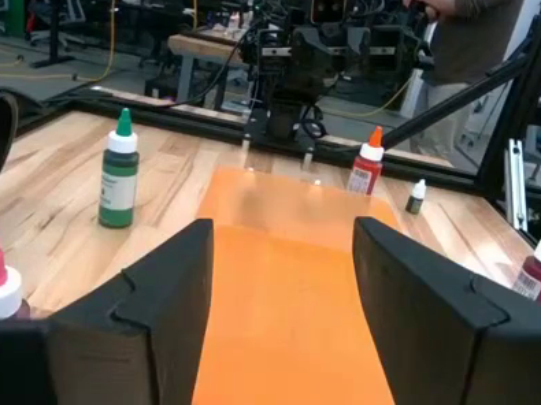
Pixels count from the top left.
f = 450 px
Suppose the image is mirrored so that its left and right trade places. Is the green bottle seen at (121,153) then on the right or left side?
right
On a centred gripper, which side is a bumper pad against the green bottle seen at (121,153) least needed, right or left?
right
